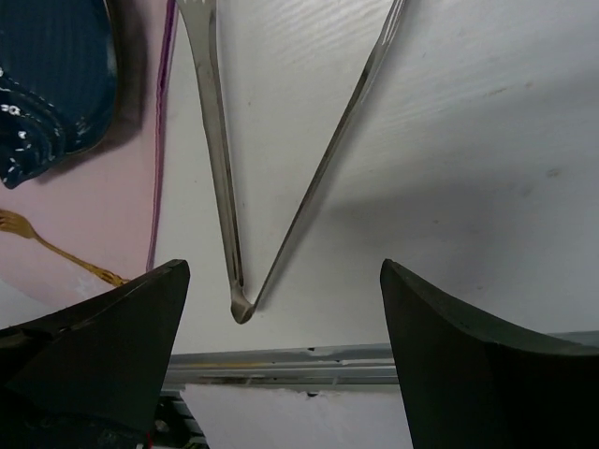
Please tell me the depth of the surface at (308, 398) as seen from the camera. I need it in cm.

33.2

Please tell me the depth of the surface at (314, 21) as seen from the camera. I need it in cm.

19.7

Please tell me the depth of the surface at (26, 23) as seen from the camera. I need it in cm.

23.8

